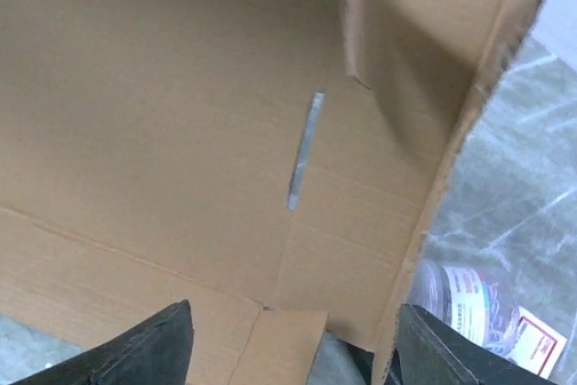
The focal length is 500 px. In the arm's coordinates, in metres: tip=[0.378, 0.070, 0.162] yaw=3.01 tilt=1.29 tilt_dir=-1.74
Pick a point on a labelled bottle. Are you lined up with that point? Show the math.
Labelled bottle: pixel (475, 307)
Where the gripper would land, going straight down: (274, 376)
Error right in the picture ≈ 0.107 m
Error up in the picture ≈ 0.039 m
Picture right, in the arm's axes = (cos(yaw), sin(yaw)) = (cos(3.01), sin(3.01)) = (-0.991, 0.131)
Picture up, in the arm's axes = (-sin(yaw), cos(yaw)) = (-0.131, -0.991)
Move = error right · picture right + error up · picture up = 0.107 · (-0.991, 0.131) + 0.039 · (-0.131, -0.991) = (-0.111, -0.025) m
Target = tip + move = (0.378, 0.070) + (-0.111, -0.025) = (0.267, 0.045) m
Length of the move = √((-0.111)² + (-0.025)²) = 0.114 m
Lined up (within 0.02 m)? 0.114 ≥ 0.02, so no
